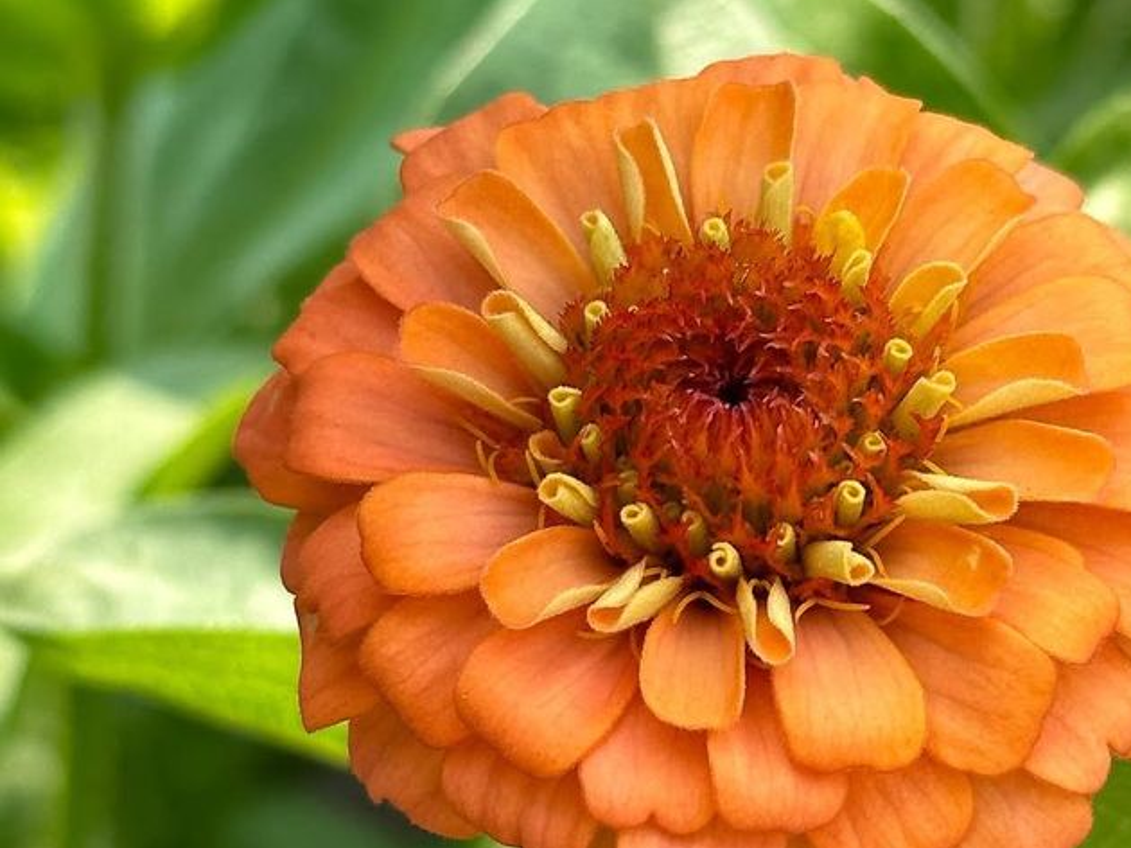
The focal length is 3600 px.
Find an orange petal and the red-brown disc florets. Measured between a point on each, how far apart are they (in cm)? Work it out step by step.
Orange petal: pixel (1074, 320), depth ≈ 22.6 cm
Red-brown disc florets: pixel (740, 399), depth ≈ 23.3 cm
Offset across the image ≈ 2.1 cm
Depth offset = 23.3 - 22.6 = 0.7 cm
Total distance = √(offset across the image² + depth offset²) = √(2.1² + 0.7²) = 2.2 cm
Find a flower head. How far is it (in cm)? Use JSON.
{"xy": [747, 509], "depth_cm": 22.6}
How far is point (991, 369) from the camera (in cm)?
22.9
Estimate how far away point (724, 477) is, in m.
0.225
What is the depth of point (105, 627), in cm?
25.8
